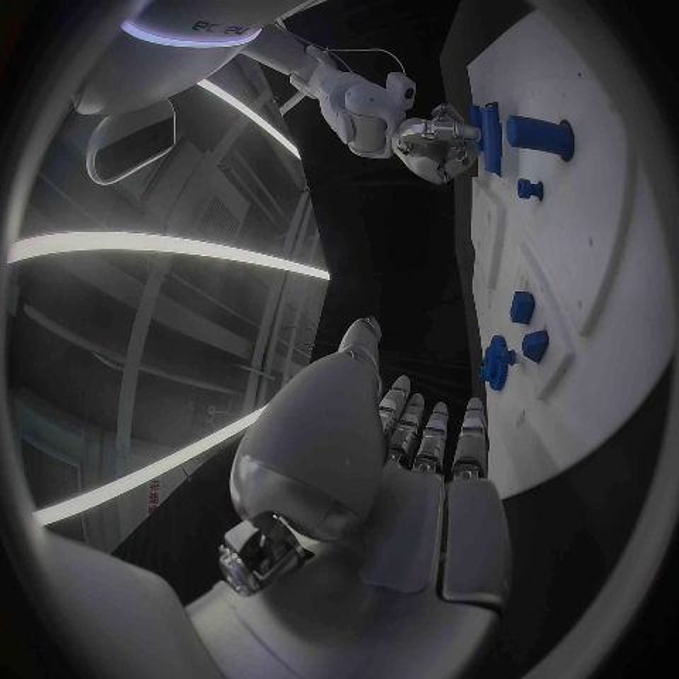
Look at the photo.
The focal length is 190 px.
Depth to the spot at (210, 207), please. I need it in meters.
1.81 meters
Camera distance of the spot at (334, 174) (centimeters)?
128 centimeters
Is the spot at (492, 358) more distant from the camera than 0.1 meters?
yep
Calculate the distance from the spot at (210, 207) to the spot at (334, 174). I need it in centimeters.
168 centimeters
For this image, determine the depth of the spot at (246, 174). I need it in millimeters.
2094 millimeters
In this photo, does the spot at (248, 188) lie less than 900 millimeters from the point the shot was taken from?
nope
